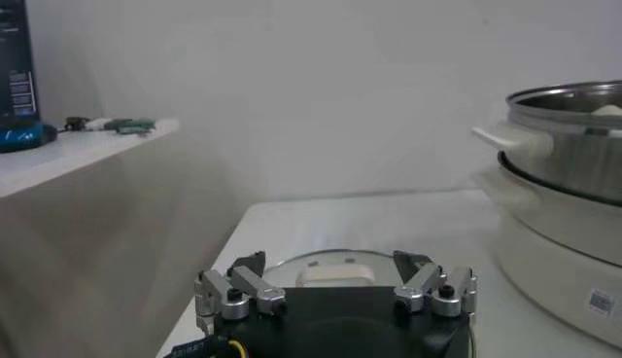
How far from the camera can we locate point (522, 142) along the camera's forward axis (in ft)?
0.991

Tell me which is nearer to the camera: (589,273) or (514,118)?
(589,273)

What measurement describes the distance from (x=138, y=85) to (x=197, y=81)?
0.132 meters

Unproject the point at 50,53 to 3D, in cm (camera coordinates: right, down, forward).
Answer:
(-55.1, -27.6, 67.0)

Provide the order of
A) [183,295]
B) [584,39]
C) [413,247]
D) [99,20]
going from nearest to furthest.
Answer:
[413,247] → [584,39] → [99,20] → [183,295]

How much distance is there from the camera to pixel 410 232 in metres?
0.536

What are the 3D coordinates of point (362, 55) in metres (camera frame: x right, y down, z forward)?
(0.100, -0.246, 0.614)

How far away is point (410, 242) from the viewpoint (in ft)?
1.655

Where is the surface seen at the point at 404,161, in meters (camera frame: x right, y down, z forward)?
(0.197, -0.047, 0.674)

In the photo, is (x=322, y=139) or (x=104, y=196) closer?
(x=322, y=139)

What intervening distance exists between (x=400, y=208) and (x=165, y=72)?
21.74 inches

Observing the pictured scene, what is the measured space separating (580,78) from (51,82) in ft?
3.514

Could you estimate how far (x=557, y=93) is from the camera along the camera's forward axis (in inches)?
16.86

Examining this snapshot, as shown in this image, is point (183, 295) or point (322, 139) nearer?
point (322, 139)

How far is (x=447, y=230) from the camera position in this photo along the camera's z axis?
53.1cm

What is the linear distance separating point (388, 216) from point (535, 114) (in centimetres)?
32.4

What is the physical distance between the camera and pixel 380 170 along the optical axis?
685 millimetres

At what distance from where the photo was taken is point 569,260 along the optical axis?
30.0 centimetres

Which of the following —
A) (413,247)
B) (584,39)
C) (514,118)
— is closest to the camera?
(514,118)

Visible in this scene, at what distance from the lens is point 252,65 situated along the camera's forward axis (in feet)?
2.097

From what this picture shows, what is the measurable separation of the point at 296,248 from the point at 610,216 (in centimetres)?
38.5

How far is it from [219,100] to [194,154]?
0.438 feet

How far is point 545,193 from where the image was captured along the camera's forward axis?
30.3cm
